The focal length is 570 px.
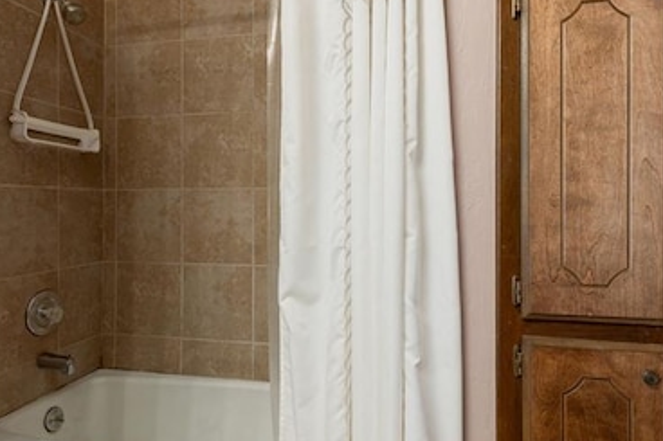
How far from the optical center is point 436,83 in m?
1.21

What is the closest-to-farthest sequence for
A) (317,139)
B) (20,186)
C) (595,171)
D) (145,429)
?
(595,171)
(317,139)
(20,186)
(145,429)

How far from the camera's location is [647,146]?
107cm

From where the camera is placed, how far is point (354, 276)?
4.19ft

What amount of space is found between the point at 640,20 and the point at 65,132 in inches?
71.1

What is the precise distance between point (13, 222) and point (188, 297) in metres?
0.73

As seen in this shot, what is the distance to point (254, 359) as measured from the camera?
7.70ft

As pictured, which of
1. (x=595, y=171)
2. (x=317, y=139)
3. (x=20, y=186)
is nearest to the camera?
(x=595, y=171)

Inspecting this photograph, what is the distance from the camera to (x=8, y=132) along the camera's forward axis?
1.94m

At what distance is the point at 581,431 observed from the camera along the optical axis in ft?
3.65

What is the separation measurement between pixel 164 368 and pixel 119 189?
79 cm

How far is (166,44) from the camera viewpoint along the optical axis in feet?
7.76

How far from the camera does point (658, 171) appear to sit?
3.49 ft

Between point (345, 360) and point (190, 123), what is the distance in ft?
4.70

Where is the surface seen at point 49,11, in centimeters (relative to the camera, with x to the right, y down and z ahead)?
(-103, -77, 206)

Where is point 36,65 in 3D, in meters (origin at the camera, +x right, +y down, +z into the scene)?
(-1.08, -0.57, 2.07)

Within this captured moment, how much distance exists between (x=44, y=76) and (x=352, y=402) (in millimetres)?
1679

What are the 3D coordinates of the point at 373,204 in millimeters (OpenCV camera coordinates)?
(92, -36, 1246)

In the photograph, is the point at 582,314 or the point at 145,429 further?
the point at 145,429

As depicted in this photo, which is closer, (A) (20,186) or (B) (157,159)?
(A) (20,186)

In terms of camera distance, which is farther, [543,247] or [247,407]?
[247,407]

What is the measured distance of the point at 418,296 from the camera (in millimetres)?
1227

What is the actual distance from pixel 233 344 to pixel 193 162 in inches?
30.3
